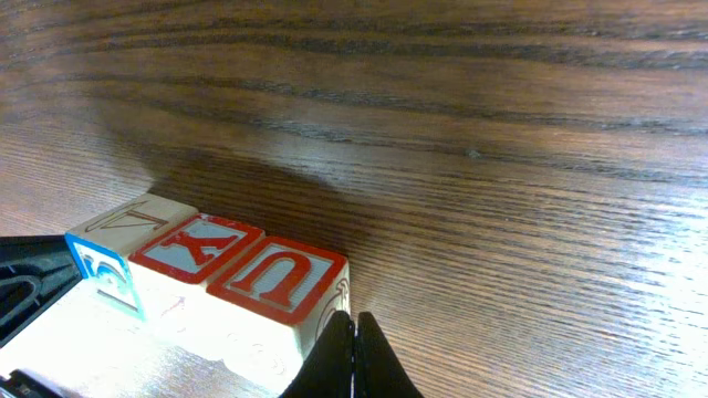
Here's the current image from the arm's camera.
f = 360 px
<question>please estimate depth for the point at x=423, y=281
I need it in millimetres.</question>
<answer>99 millimetres</answer>
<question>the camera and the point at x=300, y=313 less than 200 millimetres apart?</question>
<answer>yep</answer>
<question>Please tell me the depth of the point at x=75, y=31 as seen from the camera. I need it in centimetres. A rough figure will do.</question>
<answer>12 centimetres</answer>
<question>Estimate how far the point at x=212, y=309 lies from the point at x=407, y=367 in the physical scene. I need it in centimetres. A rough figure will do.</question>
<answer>7 centimetres</answer>
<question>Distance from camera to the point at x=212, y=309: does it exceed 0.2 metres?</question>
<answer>nope</answer>
